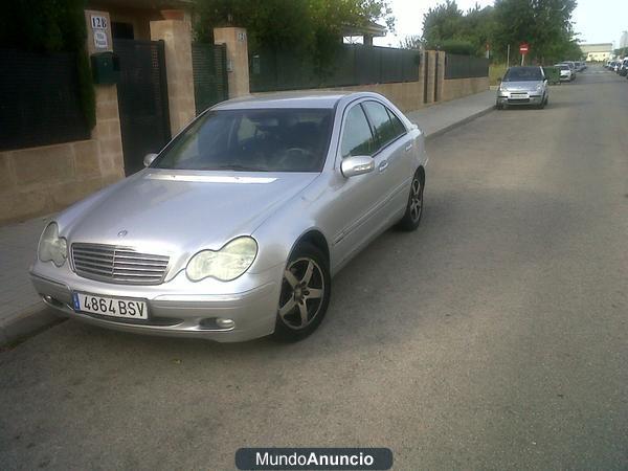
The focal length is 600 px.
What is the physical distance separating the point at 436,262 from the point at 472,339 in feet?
5.49

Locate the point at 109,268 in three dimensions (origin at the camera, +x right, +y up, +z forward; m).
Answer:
(-1.23, -0.20, 3.59)

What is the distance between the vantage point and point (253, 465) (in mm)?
2807

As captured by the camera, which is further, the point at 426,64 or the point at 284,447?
the point at 426,64

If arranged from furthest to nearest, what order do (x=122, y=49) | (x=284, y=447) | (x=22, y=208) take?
(x=122, y=49)
(x=22, y=208)
(x=284, y=447)

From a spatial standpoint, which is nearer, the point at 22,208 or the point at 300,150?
the point at 300,150

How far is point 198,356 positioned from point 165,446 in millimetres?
941

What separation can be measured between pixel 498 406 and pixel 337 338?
121 cm

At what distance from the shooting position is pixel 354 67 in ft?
59.2

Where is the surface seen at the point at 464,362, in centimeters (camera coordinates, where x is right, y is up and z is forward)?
(92, -78, 367)

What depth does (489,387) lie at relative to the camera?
3379 mm

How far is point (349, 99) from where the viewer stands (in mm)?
5277

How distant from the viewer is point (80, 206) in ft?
14.1

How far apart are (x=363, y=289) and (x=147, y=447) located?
8.00 ft

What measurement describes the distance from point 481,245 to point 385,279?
4.69 feet

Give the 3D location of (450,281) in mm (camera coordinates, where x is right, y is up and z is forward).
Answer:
(1163, -388, 5090)

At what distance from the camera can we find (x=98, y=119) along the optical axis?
801 centimetres

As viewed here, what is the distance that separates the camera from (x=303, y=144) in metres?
4.70

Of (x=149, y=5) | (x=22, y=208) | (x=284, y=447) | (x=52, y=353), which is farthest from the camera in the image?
(x=149, y=5)

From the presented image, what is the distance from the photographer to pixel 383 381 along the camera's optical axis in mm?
3482

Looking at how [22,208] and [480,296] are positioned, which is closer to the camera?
[480,296]

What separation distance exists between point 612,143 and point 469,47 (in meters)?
25.1

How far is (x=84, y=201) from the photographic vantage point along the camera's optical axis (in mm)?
4418
